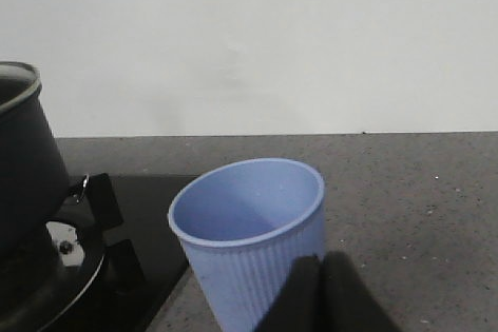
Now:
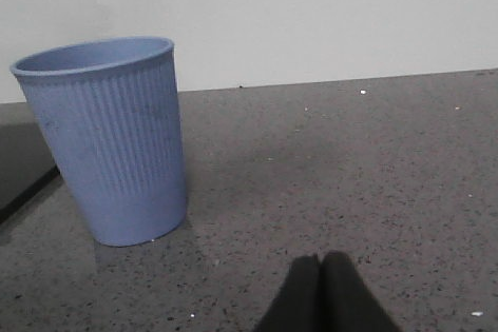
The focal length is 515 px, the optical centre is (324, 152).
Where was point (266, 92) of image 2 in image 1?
[391, 146]
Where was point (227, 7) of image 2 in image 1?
[354, 54]
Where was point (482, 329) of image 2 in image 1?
out of view
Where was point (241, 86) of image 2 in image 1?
[364, 133]
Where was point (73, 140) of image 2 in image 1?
[227, 296]
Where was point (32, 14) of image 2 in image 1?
[165, 55]
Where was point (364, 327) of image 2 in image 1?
on the gripper
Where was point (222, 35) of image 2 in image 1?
[347, 80]
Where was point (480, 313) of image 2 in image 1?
out of view
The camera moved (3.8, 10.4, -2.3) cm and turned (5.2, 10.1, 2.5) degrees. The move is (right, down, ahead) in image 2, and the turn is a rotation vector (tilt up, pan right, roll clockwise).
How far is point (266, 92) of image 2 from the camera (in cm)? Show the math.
Match in image 1: (391, 146)
Lens distortion: small
Corrected for the turn = (391, 146) rotated by (-5.2, -10.1, -2.5) degrees = (301, 192)
Shift in y = 192 - 92 = 100 px
Pixels from centre = 192 - 152 = 40 px
Depth = (focal length * move down - pixels from centre * move ahead) / shift = (515 * 10.4 - 40 * (-2.3)) / 100 = (5356 - (-92)) / 100 = 5448 / 100 = 54.5 cm
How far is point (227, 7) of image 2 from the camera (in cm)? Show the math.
Match in image 1: (354, 54)
Lens distortion: small
Corrected for the turn = (354, 54) rotated by (-5.2, -10.1, -2.5) degrees = (260, 102)
Shift in y = 102 - 7 = 95 px
Pixels from centre = 102 - 152 = -50 px
Depth = (focal length * move down - pixels from centre * move ahead) / shift = (515 * 10.4 - (-50) * (-2.3)) / 95 = (5356 - 115) / 95 = 5241 / 95 = 55.2 cm
